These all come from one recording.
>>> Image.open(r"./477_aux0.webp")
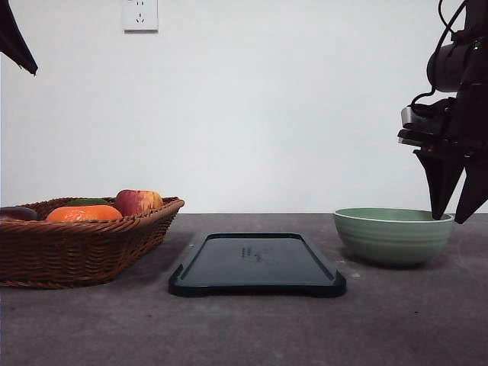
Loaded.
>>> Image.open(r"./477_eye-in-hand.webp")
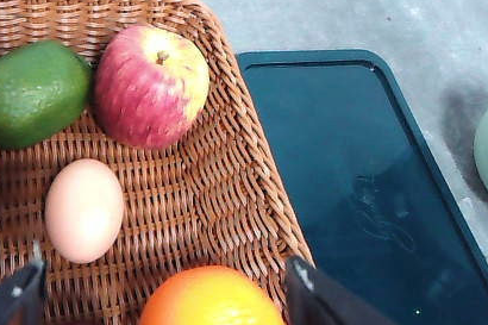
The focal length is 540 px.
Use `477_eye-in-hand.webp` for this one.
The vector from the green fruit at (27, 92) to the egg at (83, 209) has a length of 0.073 m.
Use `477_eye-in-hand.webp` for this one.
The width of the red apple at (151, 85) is 0.069 m.
